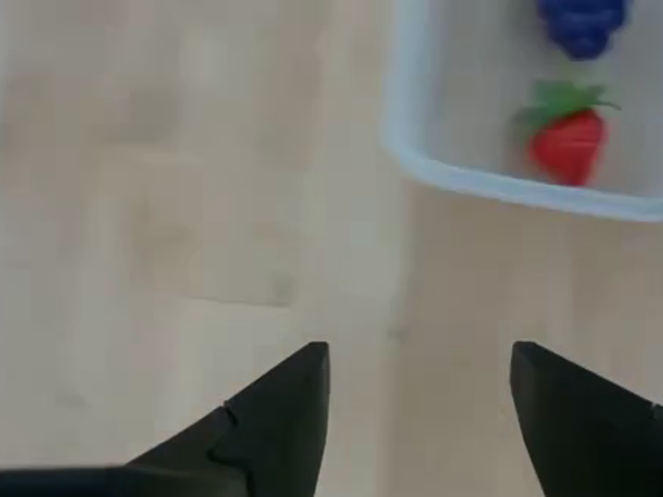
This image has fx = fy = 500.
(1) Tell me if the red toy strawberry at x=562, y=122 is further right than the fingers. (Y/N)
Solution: Y.
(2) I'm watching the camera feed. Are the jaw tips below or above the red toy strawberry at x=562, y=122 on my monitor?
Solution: In the 2D image, the jaw tips are below the red toy strawberry at x=562, y=122.
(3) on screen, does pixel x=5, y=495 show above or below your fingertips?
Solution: Pixel x=5, y=495 appears below the fingertips in the frame.
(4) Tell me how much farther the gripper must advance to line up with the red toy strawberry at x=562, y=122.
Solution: Still 12.1 centimeters.
